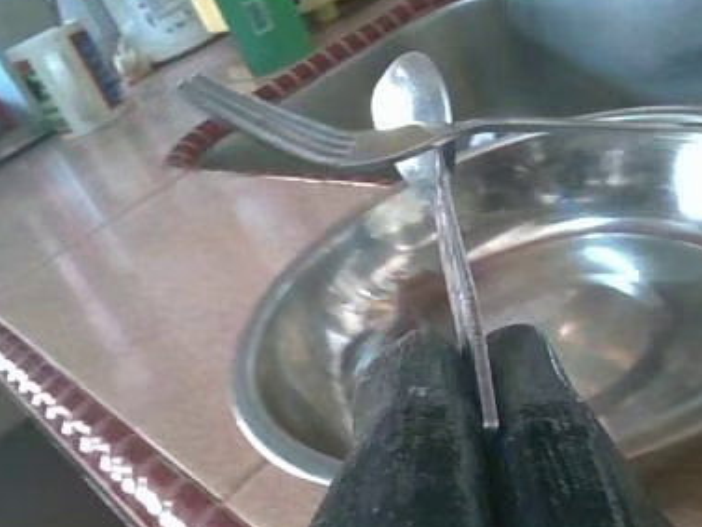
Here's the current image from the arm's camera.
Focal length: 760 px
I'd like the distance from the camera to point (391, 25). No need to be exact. 66cm
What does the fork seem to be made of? shiny metal
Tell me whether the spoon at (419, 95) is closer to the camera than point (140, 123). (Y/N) Y
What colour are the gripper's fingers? black
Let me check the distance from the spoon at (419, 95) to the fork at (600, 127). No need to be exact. 5cm
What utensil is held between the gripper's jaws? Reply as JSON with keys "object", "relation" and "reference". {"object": "spoon", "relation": "between", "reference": "gripper jaws"}
